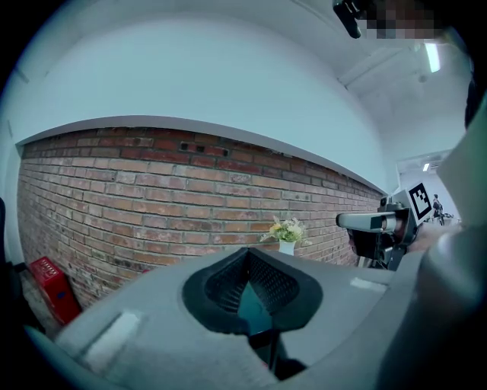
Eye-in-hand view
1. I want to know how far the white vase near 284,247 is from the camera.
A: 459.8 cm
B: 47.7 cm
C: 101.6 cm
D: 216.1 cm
B
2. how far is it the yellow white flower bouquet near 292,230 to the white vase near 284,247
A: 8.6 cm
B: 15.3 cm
A
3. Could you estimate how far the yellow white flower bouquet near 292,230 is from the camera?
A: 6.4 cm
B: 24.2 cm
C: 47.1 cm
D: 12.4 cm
C
